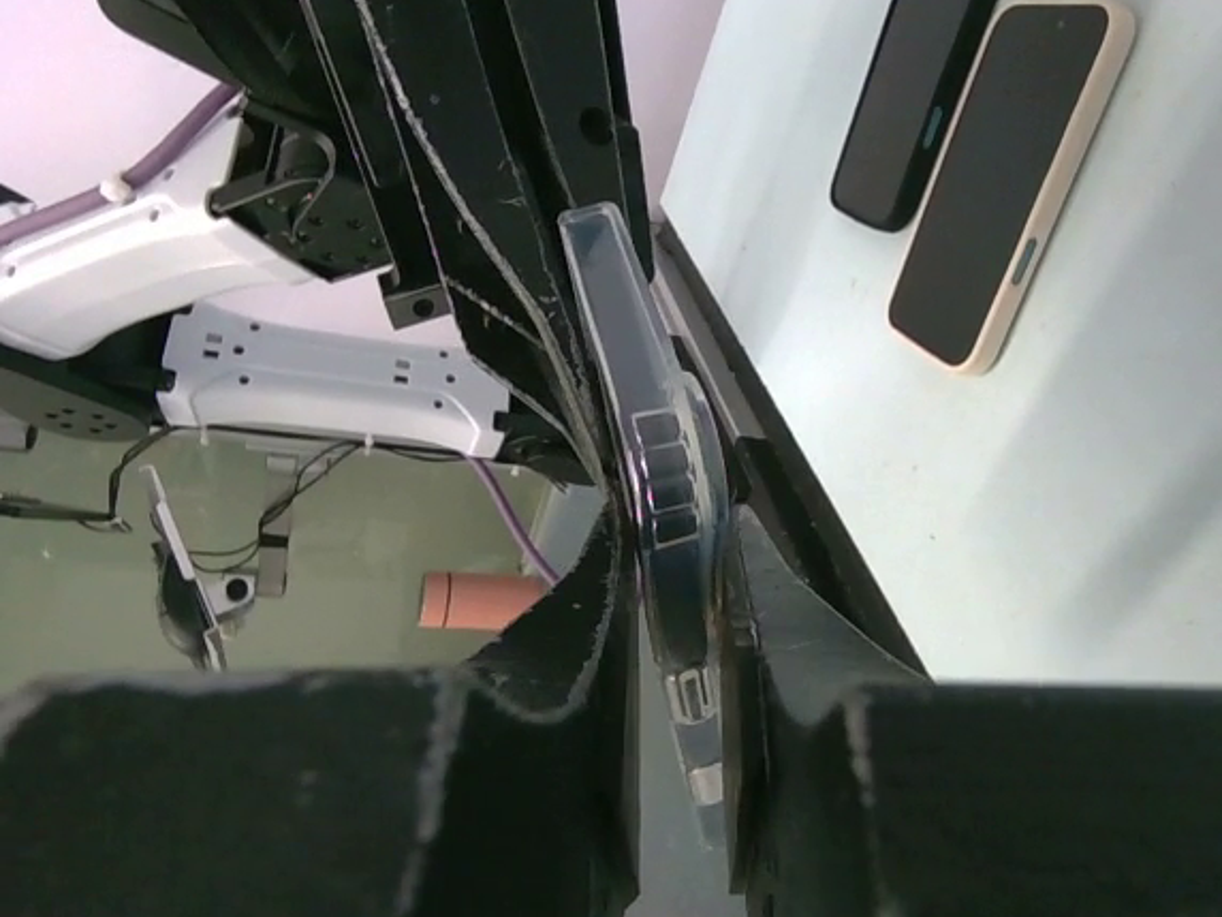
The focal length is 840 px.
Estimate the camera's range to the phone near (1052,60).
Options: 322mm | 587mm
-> 322mm
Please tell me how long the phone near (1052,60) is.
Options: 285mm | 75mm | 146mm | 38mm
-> 146mm
